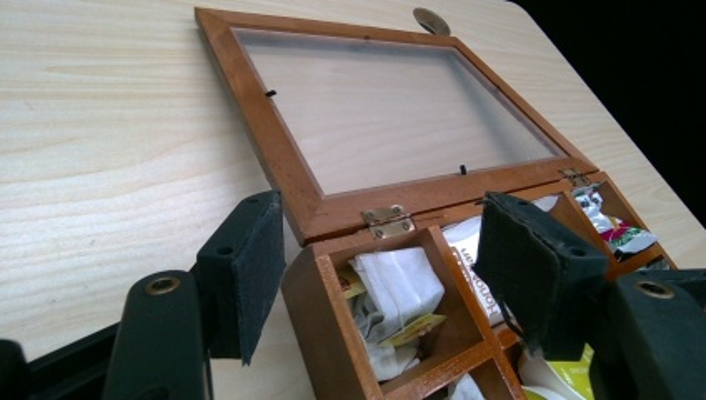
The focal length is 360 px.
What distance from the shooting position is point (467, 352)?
0.489 ft

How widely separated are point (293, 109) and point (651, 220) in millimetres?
398

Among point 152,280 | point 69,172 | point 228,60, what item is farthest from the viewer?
point 228,60

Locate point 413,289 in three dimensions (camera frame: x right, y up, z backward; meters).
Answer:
(0.028, -0.040, -0.161)

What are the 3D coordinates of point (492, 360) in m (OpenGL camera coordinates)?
(0.060, -0.069, -0.153)

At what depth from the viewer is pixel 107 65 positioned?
20.6cm

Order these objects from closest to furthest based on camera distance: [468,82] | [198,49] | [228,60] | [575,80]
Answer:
[228,60]
[198,49]
[468,82]
[575,80]

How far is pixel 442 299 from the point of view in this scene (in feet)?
0.559

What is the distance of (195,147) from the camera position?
0.204 metres

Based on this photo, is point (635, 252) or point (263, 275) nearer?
point (263, 275)

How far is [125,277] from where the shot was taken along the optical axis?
6.22 inches

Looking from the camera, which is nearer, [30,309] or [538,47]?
[30,309]

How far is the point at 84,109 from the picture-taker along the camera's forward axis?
188mm

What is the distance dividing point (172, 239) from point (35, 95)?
0.336 feet

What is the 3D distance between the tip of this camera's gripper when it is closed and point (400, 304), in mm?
54

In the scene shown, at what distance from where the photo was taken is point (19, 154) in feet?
0.540

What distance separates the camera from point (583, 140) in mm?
420

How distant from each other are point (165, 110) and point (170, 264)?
9.3cm

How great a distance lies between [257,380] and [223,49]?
0.186m

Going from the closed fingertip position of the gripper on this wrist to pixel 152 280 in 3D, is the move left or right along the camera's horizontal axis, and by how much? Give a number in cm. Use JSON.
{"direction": "left", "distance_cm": 4.8}

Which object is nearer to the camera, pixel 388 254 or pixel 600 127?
pixel 388 254

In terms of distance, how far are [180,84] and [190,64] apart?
0.020m

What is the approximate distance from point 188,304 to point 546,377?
171mm

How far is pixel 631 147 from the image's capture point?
461 mm

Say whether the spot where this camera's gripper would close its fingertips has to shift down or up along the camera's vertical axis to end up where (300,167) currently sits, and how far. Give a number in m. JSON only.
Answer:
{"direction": "up", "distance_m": 0.022}

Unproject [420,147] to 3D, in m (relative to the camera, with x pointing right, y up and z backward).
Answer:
(0.050, 0.037, -0.261)

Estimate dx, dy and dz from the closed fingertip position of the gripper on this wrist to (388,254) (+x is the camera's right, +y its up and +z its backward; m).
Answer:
(0.007, -0.019, -0.057)
